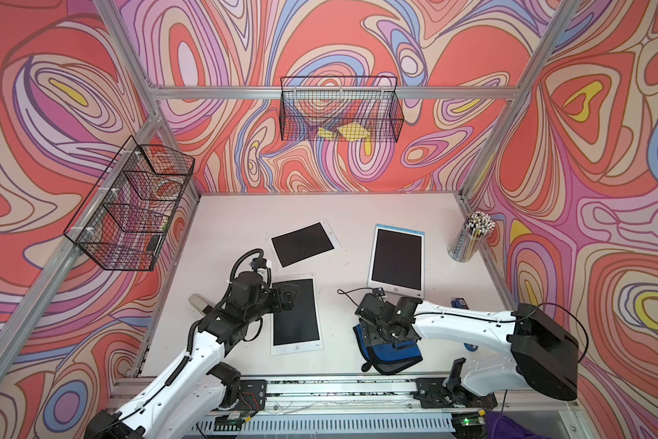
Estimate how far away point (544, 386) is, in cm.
43.9
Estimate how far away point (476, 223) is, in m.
0.892
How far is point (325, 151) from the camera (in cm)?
111.7
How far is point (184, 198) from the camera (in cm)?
118.2
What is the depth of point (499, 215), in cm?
103.4
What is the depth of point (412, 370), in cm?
80.0
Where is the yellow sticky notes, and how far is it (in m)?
(352, 132), 0.930 m
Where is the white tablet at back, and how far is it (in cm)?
(308, 242), 107.3 cm
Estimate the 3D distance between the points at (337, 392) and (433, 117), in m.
0.944
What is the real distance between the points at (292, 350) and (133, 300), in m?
0.507
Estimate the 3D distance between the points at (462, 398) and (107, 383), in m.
0.896
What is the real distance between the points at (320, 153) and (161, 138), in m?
0.585
